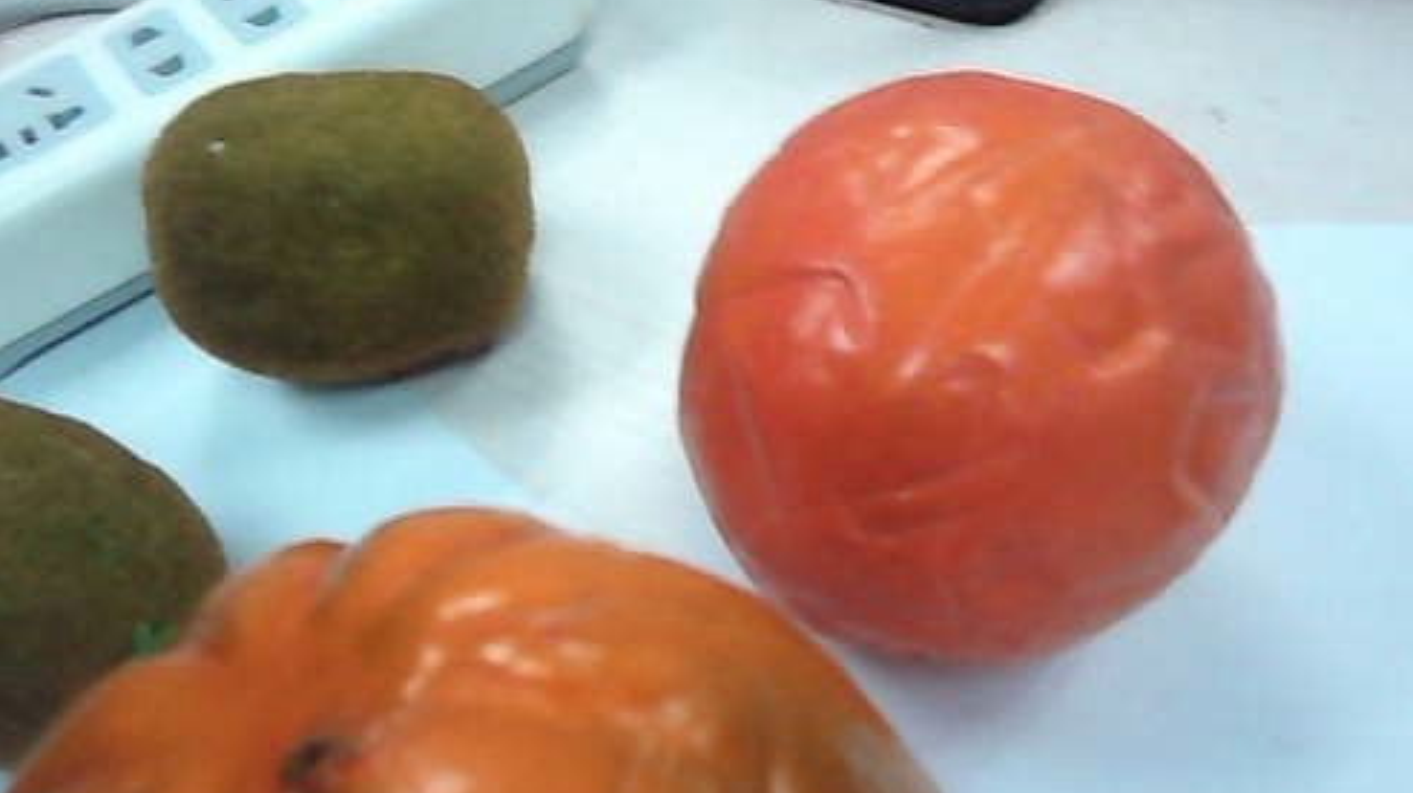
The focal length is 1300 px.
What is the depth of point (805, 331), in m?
0.148
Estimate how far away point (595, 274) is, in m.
0.261
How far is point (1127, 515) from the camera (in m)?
0.144
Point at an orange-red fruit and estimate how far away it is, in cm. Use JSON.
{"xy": [983, 354], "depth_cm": 13.9}
